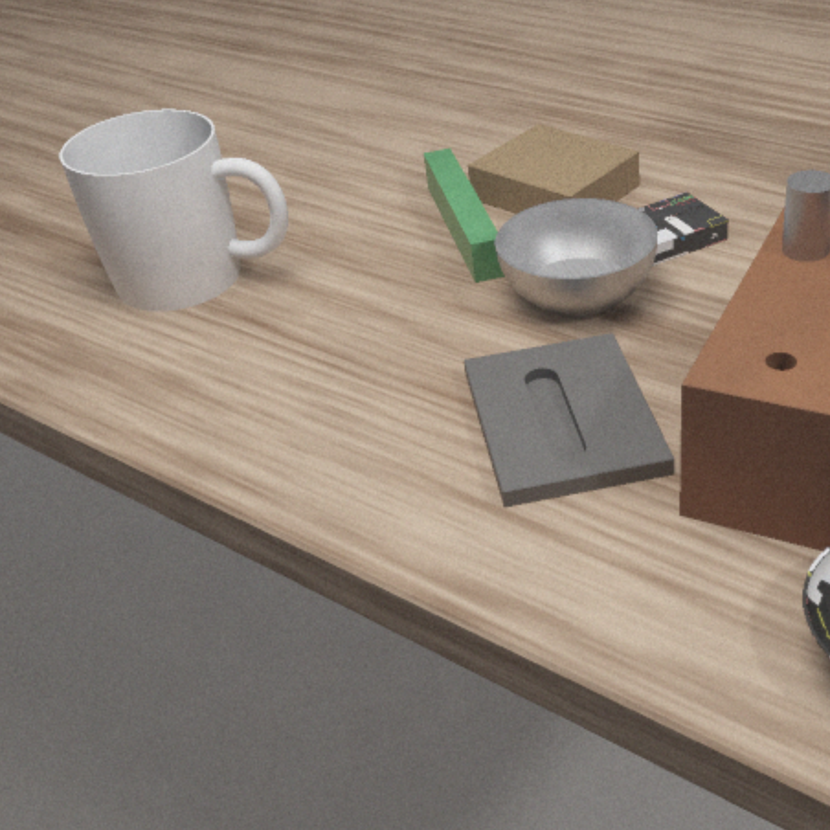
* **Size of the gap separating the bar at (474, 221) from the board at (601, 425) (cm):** 9
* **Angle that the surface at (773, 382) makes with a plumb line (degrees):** 90
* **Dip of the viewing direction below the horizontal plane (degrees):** 37
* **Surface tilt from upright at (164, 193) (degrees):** 1
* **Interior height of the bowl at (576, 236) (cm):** 3
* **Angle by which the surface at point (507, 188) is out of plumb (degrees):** 1
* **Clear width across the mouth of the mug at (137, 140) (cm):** 8
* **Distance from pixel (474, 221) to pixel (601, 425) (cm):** 18
